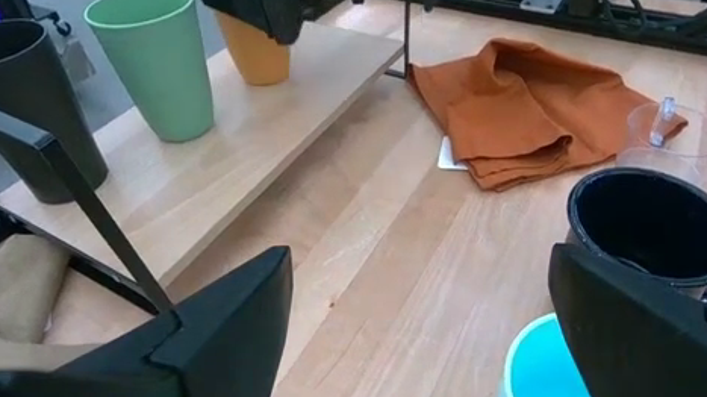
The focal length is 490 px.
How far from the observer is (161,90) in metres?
0.42

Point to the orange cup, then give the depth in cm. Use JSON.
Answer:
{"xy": [258, 58], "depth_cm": 50.6}

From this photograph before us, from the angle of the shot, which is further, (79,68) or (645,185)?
(79,68)

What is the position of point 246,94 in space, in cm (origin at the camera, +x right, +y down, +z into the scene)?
(-11.3, -11.0, 52.2)

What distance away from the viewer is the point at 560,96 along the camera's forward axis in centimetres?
55.0

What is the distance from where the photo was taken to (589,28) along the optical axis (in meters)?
0.67

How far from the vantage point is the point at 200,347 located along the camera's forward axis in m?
0.07

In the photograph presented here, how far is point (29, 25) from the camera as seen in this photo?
0.37 meters

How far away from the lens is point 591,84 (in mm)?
556

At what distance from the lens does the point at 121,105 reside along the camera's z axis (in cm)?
226.1

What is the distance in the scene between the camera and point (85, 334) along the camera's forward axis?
14.95 inches

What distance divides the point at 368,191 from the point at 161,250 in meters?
0.19

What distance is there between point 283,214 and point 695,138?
42.9 cm

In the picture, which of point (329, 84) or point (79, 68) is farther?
point (79, 68)

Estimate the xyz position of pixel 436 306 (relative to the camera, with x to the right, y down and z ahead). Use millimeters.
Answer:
(63, 82, 371)

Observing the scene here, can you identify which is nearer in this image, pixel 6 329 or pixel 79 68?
pixel 6 329

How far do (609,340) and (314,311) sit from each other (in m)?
0.31

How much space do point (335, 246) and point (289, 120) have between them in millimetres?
141
